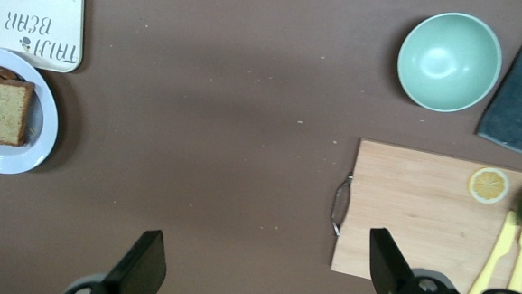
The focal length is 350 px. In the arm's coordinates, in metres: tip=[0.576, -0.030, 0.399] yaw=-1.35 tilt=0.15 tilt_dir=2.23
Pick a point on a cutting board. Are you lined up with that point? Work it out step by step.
Cutting board: pixel (410, 192)
Going straight down, the gripper lands at: (316, 99)
Offset right in the image ≈ 0.149 m
Offset up in the image ≈ -0.145 m
Image right, in the arm's axes = (cos(yaw), sin(yaw)) = (cos(-1.35), sin(-1.35)) = (0.219, -0.976)
Image up, in the arm's axes = (-sin(yaw), cos(yaw)) = (0.976, 0.219)
Move = offset right × image right + offset up × image up = 0.149 × (0.219, -0.976) + (-0.145) × (0.976, 0.219) = (-0.109, -0.177) m
Target = tip + move = (0.576, -0.030) + (-0.109, -0.177) = (0.467, -0.207) m
Length of the move = √((-0.109)² + (-0.177)²) = 0.208 m
Lined up (within 0.02 m)? 0.208 ≥ 0.02, so no
